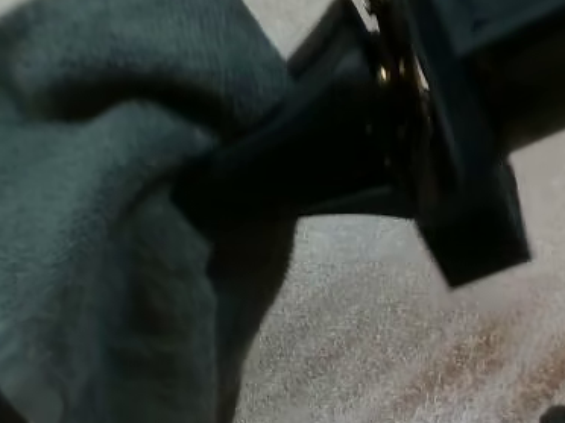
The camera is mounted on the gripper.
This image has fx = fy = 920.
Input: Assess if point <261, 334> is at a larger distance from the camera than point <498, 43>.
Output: yes
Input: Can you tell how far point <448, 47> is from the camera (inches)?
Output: about 8.6 inches
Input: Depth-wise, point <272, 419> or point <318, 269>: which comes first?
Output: point <272, 419>
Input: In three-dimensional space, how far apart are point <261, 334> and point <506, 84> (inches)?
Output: about 11.5 inches
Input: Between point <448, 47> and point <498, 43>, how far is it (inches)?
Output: about 0.4 inches
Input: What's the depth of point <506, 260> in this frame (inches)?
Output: about 7.9 inches
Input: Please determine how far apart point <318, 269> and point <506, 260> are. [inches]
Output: about 13.0 inches
